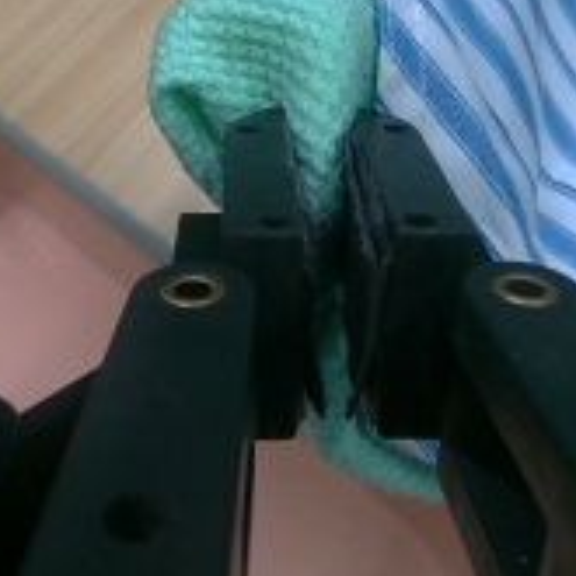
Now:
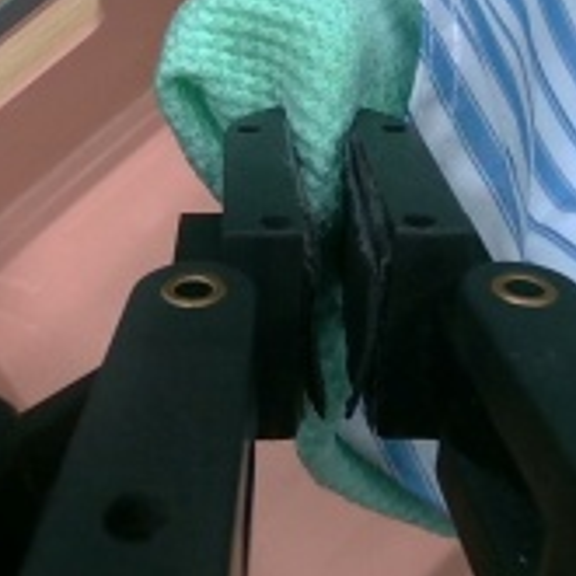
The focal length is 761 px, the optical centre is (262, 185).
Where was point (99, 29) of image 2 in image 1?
out of view
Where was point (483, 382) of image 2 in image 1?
on the gripper
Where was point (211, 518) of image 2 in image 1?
on the gripper
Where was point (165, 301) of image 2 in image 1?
on the gripper
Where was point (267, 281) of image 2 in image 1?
on the gripper
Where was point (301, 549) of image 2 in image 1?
out of view
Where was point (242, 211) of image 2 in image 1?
on the gripper
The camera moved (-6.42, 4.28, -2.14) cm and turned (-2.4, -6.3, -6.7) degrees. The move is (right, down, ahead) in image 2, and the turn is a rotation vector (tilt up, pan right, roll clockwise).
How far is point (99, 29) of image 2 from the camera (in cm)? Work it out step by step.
Same point in image 1: out of view, so can't triangulate
Estimated depth: about 31.5 cm
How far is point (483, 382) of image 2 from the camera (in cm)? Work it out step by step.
Same point in image 1: it moves with the camera, so can't triangulate
Estimated depth: about 6.6 cm
